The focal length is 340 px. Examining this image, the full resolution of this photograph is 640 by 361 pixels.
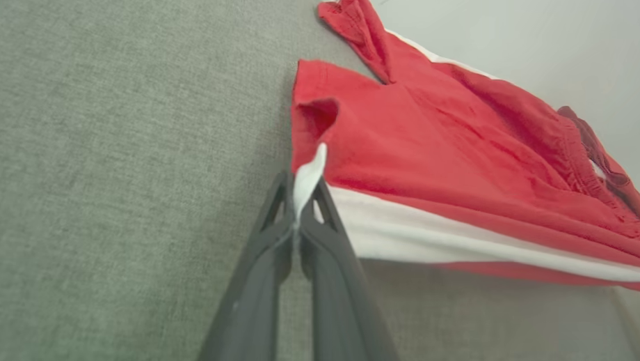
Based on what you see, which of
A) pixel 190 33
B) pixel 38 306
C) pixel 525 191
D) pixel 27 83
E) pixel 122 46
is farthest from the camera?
pixel 525 191

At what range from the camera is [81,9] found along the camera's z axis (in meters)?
0.162

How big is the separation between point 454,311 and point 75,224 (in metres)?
0.188

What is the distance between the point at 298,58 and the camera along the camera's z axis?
0.243 metres

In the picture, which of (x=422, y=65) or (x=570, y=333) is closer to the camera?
(x=570, y=333)

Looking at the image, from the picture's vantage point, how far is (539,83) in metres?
0.743

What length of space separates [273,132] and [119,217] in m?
0.091

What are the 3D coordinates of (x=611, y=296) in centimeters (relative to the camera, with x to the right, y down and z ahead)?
(25.4, 10.1, 30.5)

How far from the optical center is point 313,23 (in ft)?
0.987

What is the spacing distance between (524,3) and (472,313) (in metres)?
0.634

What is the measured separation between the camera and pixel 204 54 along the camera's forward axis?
0.629 feet

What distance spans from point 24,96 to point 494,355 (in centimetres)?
26.2

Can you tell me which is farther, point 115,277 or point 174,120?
point 174,120

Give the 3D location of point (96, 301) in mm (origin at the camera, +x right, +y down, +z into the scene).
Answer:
(-75, 41, 107)

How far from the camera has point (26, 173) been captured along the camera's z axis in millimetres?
112

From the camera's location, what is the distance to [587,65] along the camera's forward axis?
0.719m

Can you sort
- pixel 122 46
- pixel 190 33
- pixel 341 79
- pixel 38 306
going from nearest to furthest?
pixel 38 306 < pixel 122 46 < pixel 190 33 < pixel 341 79

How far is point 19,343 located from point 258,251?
0.083 meters

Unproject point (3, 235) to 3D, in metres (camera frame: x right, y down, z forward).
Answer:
(-0.104, 0.018, 0.100)

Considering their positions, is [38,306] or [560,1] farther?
[560,1]

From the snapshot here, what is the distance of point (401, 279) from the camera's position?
7.18 inches

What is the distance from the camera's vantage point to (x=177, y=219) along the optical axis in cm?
13.4
